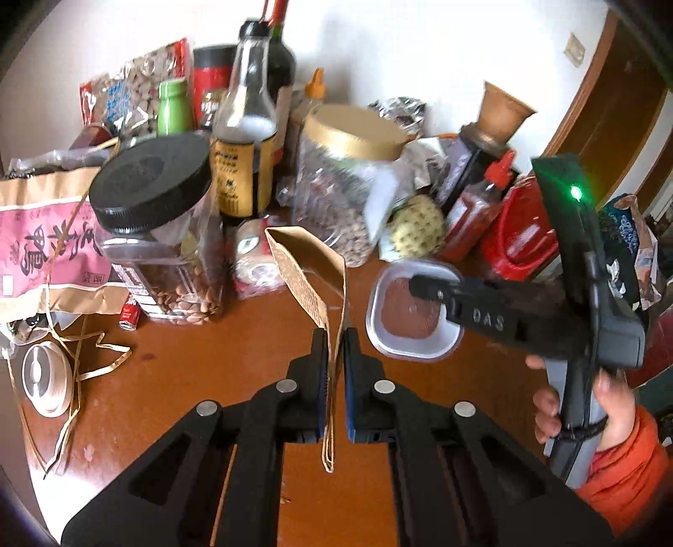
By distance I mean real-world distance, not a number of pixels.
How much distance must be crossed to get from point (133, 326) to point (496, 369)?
1.332 feet

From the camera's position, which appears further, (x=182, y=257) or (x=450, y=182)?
(x=450, y=182)

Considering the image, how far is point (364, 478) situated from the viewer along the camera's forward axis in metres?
0.167

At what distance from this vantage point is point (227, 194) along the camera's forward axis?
0.252 metres

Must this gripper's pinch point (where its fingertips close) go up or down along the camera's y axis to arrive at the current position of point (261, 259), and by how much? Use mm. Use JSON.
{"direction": "up", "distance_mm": 45}

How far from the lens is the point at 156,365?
0.601 ft

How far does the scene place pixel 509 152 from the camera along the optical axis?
0.775ft

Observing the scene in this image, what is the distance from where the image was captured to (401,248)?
0.296 metres

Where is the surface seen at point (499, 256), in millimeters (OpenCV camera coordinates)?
(224, -20, 307)

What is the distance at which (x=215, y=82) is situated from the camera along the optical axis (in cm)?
21.5

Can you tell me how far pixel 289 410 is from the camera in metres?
0.070

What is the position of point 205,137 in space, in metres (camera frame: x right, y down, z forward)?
(-0.096, -0.097, 0.151)

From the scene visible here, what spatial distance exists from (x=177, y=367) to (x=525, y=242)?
42.4 cm

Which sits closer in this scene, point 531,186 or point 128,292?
point 128,292

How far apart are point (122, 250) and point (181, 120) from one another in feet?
0.729

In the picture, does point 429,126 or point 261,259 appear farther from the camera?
point 429,126

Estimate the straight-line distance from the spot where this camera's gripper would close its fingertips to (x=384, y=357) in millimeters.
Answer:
129

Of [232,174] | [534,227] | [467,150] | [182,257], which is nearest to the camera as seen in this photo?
[182,257]

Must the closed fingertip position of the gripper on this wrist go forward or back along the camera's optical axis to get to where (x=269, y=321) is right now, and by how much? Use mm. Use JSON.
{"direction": "forward", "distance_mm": 108}

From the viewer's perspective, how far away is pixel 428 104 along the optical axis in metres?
0.422

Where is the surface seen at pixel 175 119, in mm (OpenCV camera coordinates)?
(-207, -193, 237)

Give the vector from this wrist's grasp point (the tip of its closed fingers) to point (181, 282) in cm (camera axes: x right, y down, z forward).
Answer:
(-12.1, -2.6, 4.4)

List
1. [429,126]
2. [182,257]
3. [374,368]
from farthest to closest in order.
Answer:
[429,126] → [182,257] → [374,368]

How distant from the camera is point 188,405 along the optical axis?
0.173m

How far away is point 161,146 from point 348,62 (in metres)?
0.358

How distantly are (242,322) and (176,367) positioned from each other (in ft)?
0.264

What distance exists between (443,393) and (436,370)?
2.6 centimetres
